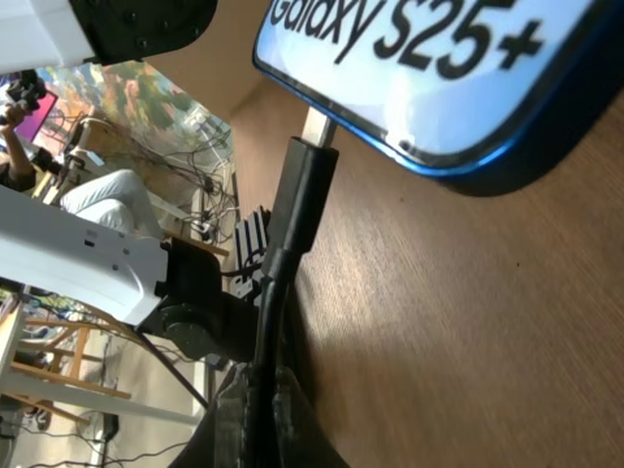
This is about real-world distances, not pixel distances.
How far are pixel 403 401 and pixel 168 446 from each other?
1.782 meters

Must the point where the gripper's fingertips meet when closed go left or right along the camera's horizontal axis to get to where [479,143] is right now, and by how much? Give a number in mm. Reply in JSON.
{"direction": "right", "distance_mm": 25}

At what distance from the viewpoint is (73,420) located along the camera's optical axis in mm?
2249

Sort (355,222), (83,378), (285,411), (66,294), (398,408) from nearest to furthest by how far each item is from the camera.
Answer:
(285,411) < (66,294) < (398,408) < (355,222) < (83,378)

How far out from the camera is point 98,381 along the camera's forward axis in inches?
97.32

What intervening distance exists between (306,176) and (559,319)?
28.0 centimetres

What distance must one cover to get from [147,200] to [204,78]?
98.9 cm

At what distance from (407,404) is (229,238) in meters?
1.721

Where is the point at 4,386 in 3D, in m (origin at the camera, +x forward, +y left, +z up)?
(1.221, 0.963, -0.481)

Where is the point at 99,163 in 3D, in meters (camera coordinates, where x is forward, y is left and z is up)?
(2.014, 1.067, 0.356)

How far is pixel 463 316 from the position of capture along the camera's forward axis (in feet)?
1.133

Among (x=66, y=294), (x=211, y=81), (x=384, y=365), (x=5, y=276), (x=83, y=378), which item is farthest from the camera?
(x=83, y=378)

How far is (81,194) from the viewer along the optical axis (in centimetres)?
161.3

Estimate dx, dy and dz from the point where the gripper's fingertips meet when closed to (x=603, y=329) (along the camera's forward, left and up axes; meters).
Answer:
(0.189, -0.192, -0.025)

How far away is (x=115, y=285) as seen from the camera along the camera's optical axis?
1.046ft

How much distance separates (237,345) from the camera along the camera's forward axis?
1.329 feet

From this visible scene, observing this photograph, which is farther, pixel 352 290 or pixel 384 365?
pixel 352 290

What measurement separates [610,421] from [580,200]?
0.150 m

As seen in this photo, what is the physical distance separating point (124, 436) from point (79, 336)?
666 mm

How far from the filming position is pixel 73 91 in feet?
6.841

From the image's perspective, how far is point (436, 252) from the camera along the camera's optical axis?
0.389 meters

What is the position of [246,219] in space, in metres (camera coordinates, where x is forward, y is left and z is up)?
(0.631, 0.100, 0.023)

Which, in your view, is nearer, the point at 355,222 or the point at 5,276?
the point at 5,276

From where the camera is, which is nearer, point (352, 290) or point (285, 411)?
point (285, 411)

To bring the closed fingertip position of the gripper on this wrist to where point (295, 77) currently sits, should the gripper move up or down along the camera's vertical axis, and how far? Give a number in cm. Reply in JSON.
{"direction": "up", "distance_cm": 6.1}

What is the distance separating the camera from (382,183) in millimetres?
472

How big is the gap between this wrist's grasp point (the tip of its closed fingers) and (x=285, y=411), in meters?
0.025
